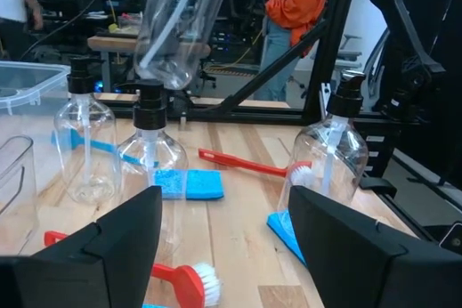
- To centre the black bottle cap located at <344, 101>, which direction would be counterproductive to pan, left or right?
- left
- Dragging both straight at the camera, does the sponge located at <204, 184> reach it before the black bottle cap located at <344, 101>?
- no
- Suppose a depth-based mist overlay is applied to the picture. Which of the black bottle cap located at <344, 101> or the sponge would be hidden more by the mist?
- the sponge
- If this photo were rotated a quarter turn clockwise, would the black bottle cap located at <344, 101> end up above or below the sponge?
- below
